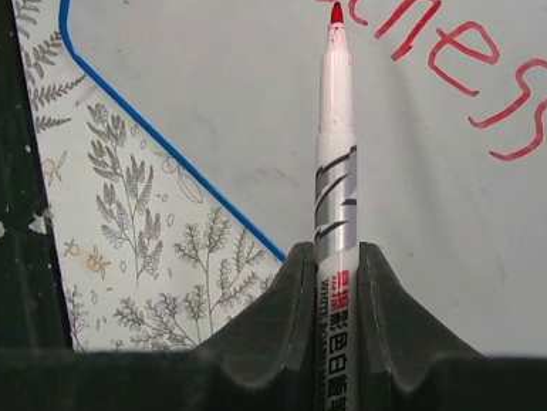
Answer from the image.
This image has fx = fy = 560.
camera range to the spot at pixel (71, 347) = 0.331 meters
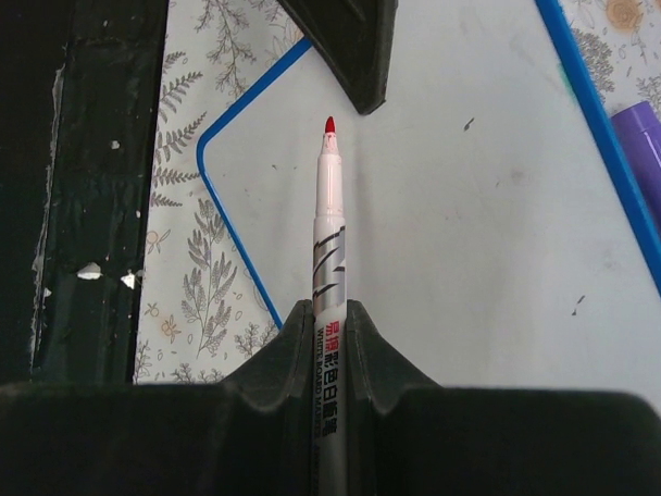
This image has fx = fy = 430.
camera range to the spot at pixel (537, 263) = 0.173 meters
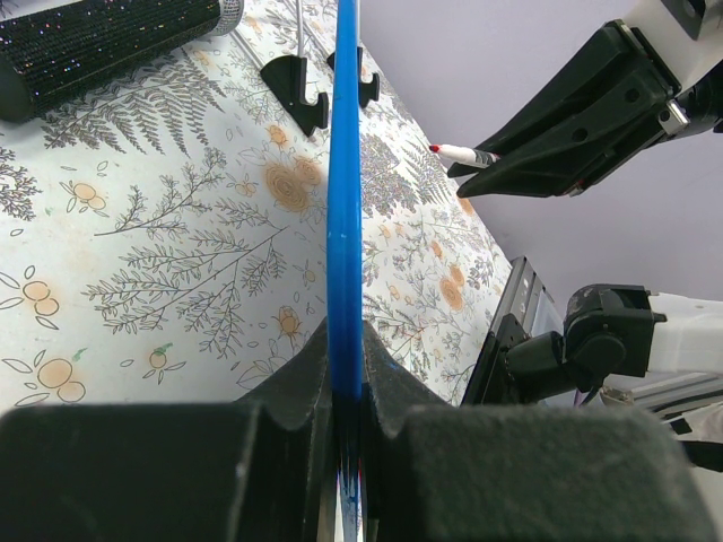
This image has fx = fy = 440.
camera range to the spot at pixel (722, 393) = 0.638 meters
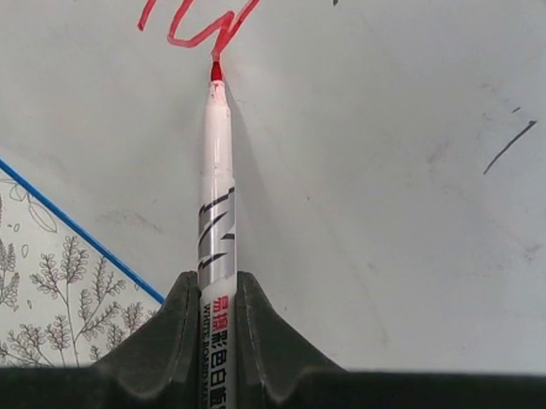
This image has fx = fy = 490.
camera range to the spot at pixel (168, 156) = 0.177 meters
